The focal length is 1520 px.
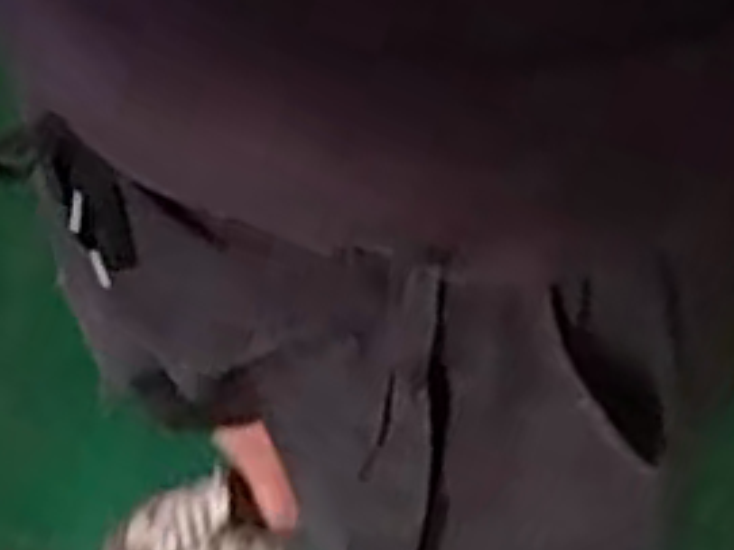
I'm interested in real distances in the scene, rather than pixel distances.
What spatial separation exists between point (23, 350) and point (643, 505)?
110.9 cm

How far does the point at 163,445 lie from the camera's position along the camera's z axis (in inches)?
59.42

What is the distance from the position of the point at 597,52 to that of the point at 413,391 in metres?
0.182

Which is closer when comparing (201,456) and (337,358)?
(337,358)

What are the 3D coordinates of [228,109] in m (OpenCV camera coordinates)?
(-0.039, -0.046, 0.424)

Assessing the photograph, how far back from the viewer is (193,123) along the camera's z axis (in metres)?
0.433

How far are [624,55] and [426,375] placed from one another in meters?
0.175

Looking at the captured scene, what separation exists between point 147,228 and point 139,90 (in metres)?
0.127

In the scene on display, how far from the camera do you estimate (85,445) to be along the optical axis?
149.9 centimetres

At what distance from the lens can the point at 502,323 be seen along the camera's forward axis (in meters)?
0.513

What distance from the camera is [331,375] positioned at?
0.566m

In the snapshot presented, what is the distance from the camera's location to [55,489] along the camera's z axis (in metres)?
1.485

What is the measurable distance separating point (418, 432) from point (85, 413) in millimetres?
1034

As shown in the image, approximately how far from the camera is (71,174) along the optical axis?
1.851 feet

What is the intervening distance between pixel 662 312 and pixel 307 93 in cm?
16.8

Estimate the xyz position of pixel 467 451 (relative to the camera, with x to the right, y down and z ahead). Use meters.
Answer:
(0.036, 0.064, 0.559)

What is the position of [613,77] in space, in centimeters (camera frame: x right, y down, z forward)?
(6.0, -4.8, 38.1)

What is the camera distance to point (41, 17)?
41.9 cm

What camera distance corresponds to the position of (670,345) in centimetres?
53.0
